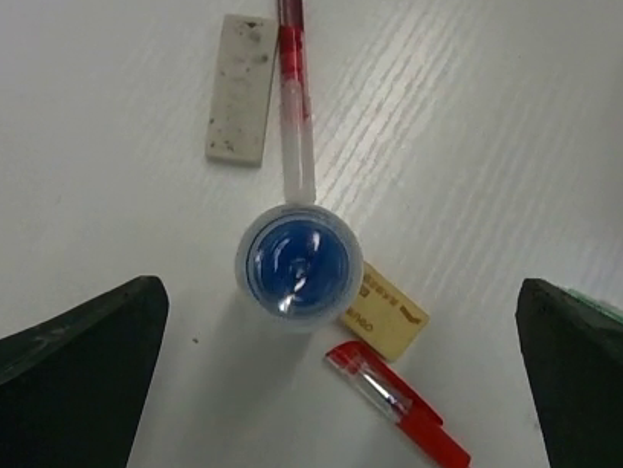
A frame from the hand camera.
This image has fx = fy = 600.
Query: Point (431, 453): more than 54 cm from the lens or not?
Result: Nope
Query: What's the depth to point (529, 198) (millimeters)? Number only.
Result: 229
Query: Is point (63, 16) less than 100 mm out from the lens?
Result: Nope
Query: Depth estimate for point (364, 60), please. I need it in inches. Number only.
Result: 9.1
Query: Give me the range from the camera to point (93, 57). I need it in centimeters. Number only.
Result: 22.7
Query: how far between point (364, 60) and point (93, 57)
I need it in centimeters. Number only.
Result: 10.1
